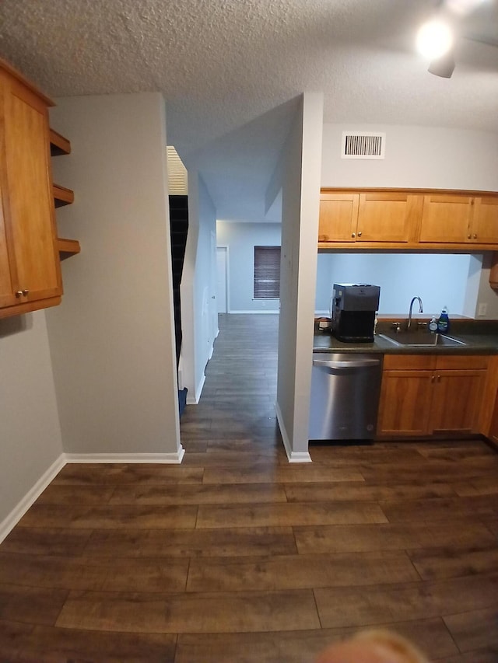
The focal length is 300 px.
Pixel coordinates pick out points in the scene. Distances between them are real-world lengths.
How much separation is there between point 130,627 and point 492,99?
11.8 feet

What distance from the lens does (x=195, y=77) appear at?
173 cm

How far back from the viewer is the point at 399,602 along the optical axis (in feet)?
4.58

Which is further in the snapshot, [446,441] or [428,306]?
[428,306]

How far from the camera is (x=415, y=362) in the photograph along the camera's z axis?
8.02ft

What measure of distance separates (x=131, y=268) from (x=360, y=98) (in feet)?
6.30

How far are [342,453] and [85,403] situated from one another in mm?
2100

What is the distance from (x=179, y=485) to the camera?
2143 mm

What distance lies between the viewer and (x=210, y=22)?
1.33 m

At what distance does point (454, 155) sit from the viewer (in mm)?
2471

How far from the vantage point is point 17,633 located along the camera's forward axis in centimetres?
128

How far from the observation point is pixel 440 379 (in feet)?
8.14

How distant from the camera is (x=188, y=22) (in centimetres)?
133

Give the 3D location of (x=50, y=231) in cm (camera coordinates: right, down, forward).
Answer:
(-111, -56, 169)

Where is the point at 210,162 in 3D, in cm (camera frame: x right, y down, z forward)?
(-40, -175, 310)

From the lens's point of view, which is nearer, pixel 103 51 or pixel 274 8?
pixel 274 8

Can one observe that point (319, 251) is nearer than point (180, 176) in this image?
Yes

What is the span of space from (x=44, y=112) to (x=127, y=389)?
1762mm

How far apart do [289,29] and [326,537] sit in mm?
2611

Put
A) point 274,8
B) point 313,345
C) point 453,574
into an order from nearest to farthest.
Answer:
point 274,8 → point 453,574 → point 313,345

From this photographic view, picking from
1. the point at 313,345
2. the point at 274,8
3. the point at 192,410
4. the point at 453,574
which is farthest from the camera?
the point at 192,410

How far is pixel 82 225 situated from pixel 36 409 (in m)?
1.31

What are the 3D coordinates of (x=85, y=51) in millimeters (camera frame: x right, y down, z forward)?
(-831, -1428, 1527)
